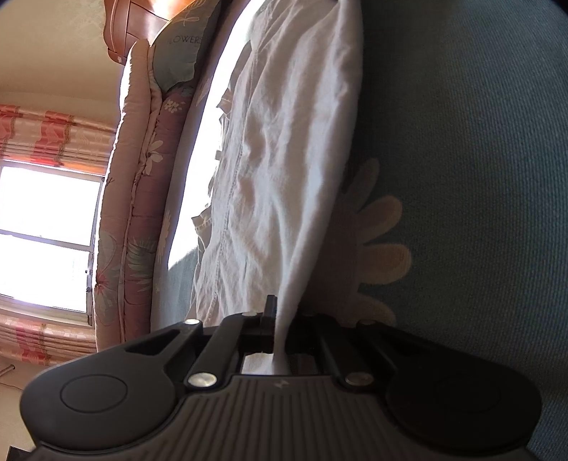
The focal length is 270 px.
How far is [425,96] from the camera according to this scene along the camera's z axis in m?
0.10

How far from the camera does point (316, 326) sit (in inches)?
3.69

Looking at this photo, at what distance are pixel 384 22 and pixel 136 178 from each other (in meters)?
0.86

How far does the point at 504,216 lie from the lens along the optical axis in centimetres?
6.9

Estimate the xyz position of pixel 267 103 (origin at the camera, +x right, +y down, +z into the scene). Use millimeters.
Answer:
(-15, -115, 223)

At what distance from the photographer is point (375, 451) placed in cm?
3.5

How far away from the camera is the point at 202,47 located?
0.68m

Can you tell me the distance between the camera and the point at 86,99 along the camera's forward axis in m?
1.75

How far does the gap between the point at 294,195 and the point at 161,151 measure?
763 mm

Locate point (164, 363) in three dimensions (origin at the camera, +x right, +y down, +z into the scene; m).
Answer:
(-0.032, 0.036, 0.061)

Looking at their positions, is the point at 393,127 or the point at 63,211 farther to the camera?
the point at 63,211

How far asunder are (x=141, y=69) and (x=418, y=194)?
1.02 metres

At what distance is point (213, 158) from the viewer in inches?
14.88

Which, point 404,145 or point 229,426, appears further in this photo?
point 404,145

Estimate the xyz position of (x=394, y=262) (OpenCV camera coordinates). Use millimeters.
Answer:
(49, 14, 110)

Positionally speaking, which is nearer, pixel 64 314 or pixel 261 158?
pixel 261 158

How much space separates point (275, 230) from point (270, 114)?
0.11 metres

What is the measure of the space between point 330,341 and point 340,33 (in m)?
0.16

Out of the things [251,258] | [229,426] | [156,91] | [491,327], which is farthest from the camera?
[156,91]

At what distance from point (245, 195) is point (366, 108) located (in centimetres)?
13.4

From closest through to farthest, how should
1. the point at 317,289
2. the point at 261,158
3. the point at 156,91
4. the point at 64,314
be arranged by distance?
1. the point at 317,289
2. the point at 261,158
3. the point at 156,91
4. the point at 64,314

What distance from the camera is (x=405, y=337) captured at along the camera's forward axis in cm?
7.7

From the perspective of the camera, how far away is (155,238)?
2.544ft
